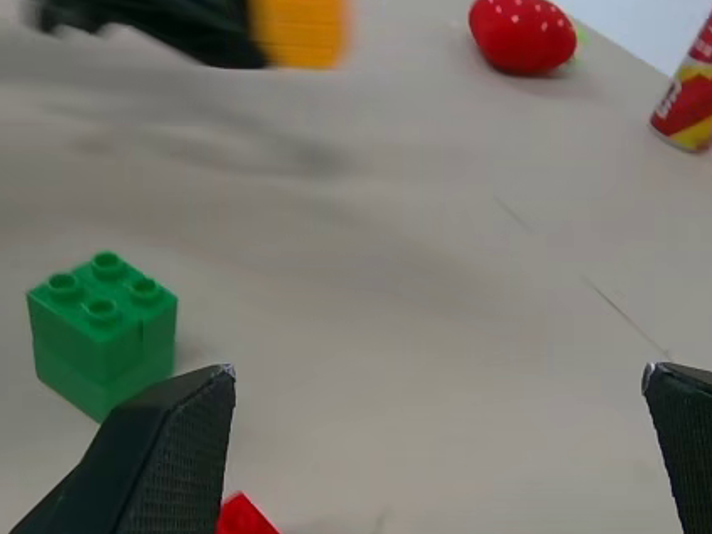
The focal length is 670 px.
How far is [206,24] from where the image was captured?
0.918 feet

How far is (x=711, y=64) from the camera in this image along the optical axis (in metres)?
0.51

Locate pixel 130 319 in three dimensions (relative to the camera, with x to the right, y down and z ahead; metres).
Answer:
(-0.065, 0.015, 0.193)

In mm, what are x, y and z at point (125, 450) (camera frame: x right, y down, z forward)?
(-24, 19, 68)

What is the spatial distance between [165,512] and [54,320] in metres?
0.14

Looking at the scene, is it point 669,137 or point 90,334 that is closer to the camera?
point 90,334

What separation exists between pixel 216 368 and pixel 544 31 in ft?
1.72

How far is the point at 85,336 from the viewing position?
0.19 m

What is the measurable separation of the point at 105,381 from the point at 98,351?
1.3 cm

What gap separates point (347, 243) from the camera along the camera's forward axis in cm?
31.1

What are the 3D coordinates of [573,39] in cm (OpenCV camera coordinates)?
(18.3, -19.0, 56.7)

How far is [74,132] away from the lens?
1.059 feet

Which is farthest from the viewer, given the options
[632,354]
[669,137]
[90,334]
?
[669,137]

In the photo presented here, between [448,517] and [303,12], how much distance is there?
0.636ft

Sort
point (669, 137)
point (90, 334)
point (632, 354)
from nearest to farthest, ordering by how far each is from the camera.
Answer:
point (90, 334) < point (632, 354) < point (669, 137)

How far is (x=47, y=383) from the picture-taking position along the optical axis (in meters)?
0.21

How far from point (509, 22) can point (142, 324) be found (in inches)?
17.44

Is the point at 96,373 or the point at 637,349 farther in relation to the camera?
the point at 637,349

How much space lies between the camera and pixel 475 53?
57.4 centimetres

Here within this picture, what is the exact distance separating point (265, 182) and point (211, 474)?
25.4 cm

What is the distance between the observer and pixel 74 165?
0.30 meters

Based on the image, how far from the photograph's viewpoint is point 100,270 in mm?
202

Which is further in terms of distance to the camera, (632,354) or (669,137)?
(669,137)
